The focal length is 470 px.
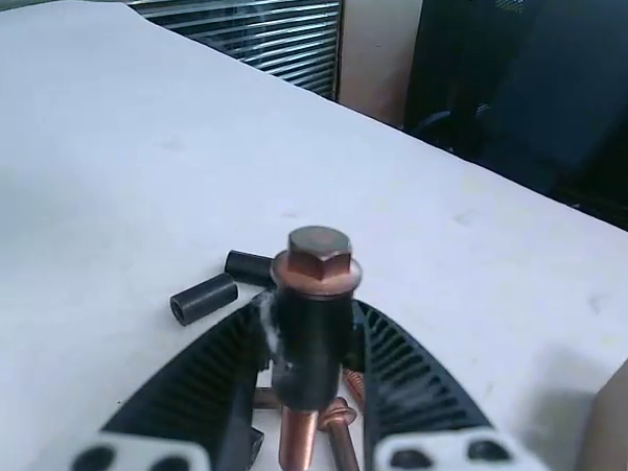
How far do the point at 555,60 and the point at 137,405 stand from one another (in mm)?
601

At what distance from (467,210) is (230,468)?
0.351m

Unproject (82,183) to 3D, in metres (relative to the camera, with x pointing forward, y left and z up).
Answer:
(0.365, 0.176, 0.040)

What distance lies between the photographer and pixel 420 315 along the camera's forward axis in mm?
297

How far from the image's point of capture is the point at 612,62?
508mm

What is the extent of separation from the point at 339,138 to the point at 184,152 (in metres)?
0.153

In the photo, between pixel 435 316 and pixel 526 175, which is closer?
pixel 435 316

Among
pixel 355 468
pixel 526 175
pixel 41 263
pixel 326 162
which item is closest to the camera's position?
pixel 355 468

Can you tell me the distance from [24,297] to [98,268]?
0.042m

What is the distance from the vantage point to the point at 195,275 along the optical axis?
1.001 ft

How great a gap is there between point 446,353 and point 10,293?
0.251 metres

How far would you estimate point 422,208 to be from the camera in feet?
1.288

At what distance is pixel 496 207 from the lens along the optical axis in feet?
1.354

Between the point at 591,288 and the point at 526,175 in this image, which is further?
the point at 526,175

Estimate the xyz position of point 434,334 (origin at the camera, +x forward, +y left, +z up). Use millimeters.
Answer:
(286, -73, -60)

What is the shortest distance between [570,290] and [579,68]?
32.1 cm

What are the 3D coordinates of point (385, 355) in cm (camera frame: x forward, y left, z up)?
(10.6, -1.6, -2.7)

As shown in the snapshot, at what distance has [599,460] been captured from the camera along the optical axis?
21.3cm

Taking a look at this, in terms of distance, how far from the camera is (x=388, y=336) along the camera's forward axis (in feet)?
0.379

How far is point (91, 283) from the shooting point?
0.286 meters

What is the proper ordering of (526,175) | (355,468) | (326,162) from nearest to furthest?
(355,468)
(326,162)
(526,175)

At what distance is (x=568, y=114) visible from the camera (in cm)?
55.7

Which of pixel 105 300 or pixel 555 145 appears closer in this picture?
pixel 105 300
